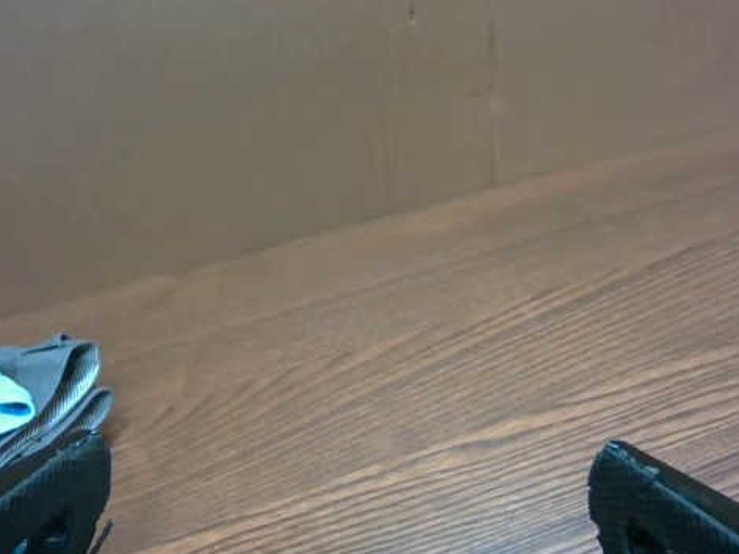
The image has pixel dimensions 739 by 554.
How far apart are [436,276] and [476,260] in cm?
4.7

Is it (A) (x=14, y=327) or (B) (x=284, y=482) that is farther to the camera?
(A) (x=14, y=327)

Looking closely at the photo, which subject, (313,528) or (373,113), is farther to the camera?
(373,113)

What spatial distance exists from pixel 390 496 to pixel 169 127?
16.89 inches

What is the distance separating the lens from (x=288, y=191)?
599 mm

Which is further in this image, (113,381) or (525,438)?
(113,381)

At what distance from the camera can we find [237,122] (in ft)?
1.79

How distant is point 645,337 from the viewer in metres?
0.38

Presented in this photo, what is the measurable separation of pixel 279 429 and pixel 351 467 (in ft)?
0.21

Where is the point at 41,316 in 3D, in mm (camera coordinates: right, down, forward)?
(-363, 44, 548)

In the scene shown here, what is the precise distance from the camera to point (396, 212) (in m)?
0.66

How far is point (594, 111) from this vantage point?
0.68 metres

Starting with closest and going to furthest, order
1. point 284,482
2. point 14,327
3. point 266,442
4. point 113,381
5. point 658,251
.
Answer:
point 284,482, point 266,442, point 113,381, point 658,251, point 14,327

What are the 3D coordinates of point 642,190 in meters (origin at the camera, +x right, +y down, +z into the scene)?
(0.321, -0.102, 0.605)

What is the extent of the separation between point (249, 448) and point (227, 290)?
237mm

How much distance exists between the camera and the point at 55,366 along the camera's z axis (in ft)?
1.04

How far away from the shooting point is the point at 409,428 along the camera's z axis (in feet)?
1.09

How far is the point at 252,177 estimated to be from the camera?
22.75 inches

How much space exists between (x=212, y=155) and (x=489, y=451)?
420mm

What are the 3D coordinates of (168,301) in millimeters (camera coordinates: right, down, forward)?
(-215, 26, 537)

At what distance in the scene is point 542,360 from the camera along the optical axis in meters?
0.37

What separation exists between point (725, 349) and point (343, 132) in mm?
421

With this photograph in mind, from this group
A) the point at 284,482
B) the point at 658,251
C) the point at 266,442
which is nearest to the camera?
the point at 284,482
